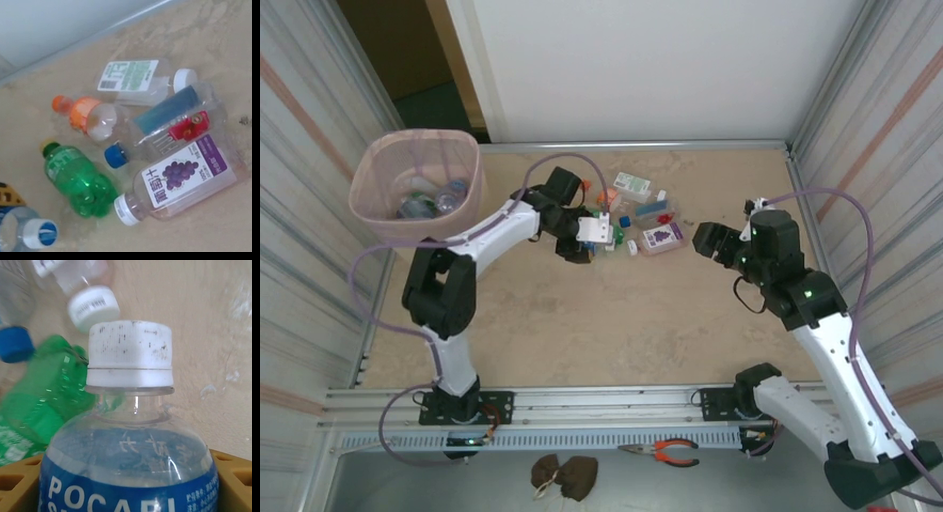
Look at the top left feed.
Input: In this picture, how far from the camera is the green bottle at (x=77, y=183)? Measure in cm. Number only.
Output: 41.4
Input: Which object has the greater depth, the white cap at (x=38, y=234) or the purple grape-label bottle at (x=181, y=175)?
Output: purple grape-label bottle
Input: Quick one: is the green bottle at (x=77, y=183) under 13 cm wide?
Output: Yes
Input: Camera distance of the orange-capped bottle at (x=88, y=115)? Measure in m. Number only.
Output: 0.446
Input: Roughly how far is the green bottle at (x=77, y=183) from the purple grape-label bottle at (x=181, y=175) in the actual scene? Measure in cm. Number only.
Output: 13.9
